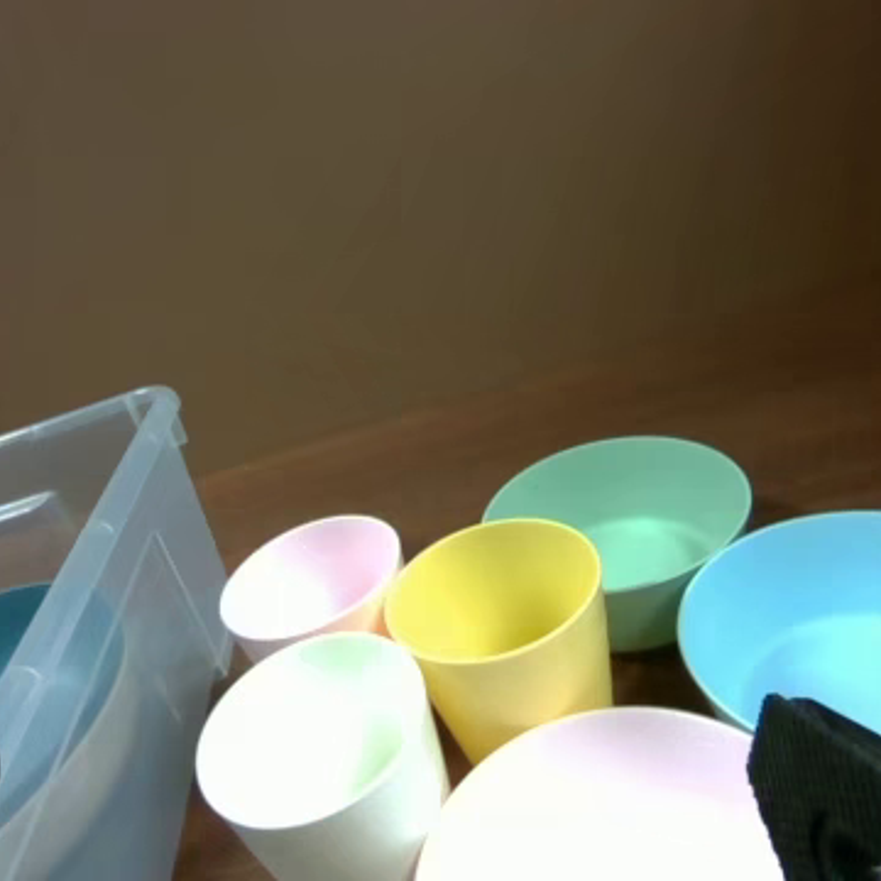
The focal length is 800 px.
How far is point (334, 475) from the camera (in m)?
0.584
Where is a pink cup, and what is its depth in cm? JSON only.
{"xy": [307, 588], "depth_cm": 35.5}
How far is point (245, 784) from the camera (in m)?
0.254
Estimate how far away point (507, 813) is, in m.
0.249
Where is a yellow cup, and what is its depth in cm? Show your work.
Position in the image: (495, 615)
Edges: (466, 530), (547, 719)
Apparent size = sqrt((547 - 466)^2 + (719 - 530)^2) = 206 px
Physical size: about 7.9 cm
Depth = focal length * physical size / apparent size = 800 * 7.9 / 206 = 30.7 cm
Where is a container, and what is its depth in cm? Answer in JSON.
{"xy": [62, 505], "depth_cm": 42.9}
